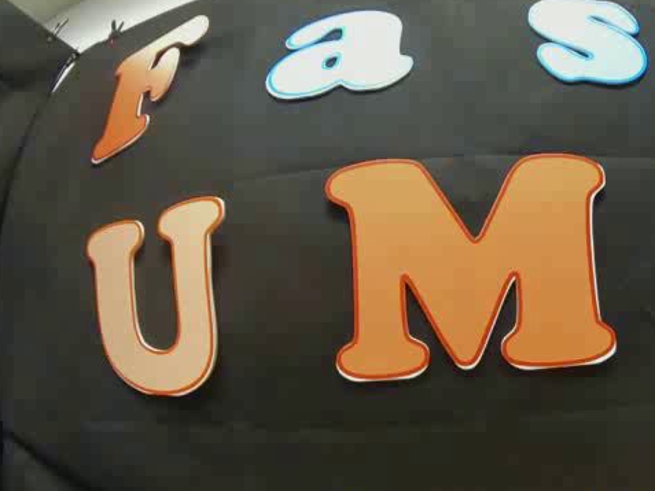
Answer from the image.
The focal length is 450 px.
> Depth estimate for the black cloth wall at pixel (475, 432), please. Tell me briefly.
The distance between the lens and the black cloth wall at pixel (475, 432) is 19.8 cm.
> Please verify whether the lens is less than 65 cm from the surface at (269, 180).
Yes.
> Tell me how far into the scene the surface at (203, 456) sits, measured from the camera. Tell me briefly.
The depth of the surface at (203, 456) is 23.7 cm.
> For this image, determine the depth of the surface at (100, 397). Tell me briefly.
The surface at (100, 397) sits 27.0 cm from the camera.
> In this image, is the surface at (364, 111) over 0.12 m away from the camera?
Yes.
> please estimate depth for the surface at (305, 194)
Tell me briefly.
The surface at (305, 194) appears at a camera distance of 25.7 cm.
